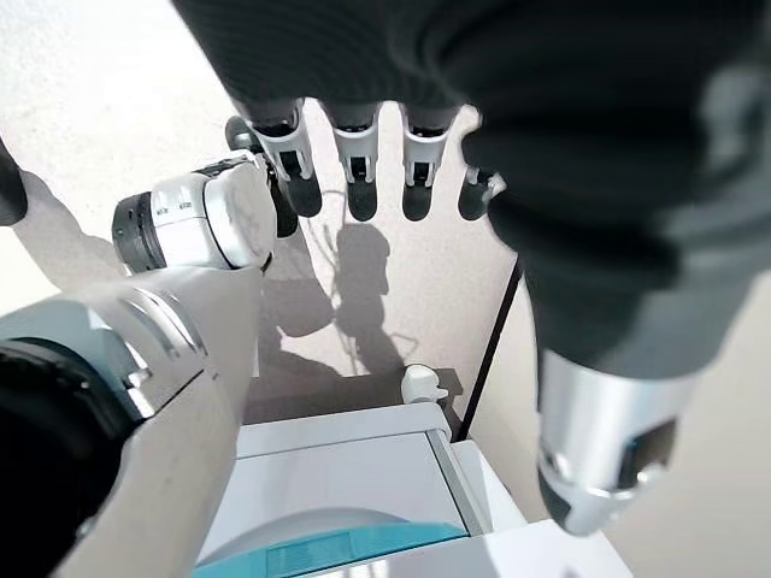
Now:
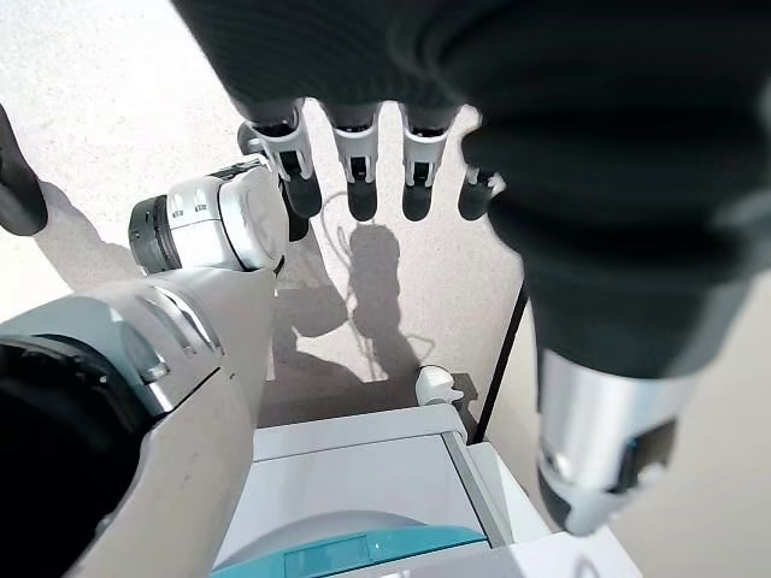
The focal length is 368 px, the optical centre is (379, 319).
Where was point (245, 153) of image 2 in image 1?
[232, 148]
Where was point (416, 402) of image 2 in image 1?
[401, 401]
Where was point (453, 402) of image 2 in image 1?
[438, 401]
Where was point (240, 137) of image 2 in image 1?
[228, 132]
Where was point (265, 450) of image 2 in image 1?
[248, 448]
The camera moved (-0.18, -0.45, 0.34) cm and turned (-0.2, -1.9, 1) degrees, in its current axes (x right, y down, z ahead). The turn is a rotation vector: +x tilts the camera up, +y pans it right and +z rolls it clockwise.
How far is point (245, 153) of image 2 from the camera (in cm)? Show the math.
Match in image 1: (232, 148)
Lens distortion: small
Corrected for the turn = (232, 148) rotated by (0.2, 1.9, -1) degrees = (243, 151)
Parallax in x = 243 - 245 = -2 px, too small to triangulate
Depth ≈ 56.4 cm
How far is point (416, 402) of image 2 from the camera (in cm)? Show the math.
Match in image 1: (401, 401)
Lens distortion: small
Corrected for the turn = (401, 401) rotated by (0.2, 1.9, -1) degrees = (415, 399)
Parallax in y = 399 - 402 = -3 px, too small to triangulate
Depth ≈ 84.0 cm
